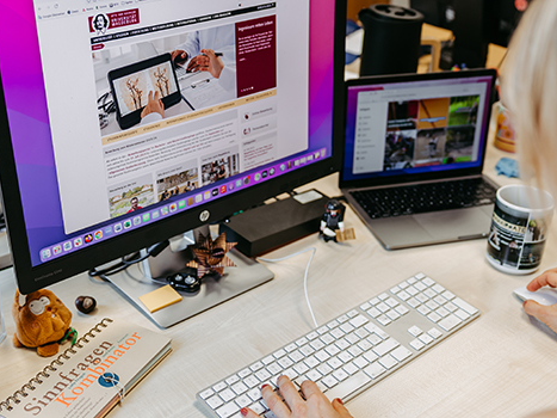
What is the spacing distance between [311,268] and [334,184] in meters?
0.29

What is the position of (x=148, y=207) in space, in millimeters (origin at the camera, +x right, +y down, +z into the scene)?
(-176, -2, 853)

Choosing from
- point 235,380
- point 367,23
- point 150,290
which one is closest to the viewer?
point 235,380

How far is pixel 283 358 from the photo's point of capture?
82 centimetres

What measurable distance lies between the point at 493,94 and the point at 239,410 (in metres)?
0.83

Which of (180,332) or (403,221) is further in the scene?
(403,221)

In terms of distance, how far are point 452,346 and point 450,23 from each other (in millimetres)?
1222

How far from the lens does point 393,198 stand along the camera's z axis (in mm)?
1199

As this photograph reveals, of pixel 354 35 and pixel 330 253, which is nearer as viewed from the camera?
pixel 330 253

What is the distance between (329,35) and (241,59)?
17 centimetres

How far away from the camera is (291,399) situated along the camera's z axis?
743mm

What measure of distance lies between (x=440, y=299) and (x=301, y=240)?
26cm

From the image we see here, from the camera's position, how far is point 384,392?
80 centimetres

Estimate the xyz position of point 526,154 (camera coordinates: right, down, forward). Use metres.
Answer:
(0.21, -0.05, 0.55)

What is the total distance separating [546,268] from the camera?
106cm

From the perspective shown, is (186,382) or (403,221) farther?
(403,221)

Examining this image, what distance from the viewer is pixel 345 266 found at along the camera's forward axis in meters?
1.04

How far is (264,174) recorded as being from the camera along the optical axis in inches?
38.5

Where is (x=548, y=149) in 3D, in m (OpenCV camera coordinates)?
(0.22, -0.05, 0.53)

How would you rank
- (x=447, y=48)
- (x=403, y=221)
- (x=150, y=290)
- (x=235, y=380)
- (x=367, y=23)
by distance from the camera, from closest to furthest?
(x=235, y=380)
(x=150, y=290)
(x=403, y=221)
(x=367, y=23)
(x=447, y=48)

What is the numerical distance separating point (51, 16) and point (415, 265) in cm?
67

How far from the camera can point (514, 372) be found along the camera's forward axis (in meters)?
0.84

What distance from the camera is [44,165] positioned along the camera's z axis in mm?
736
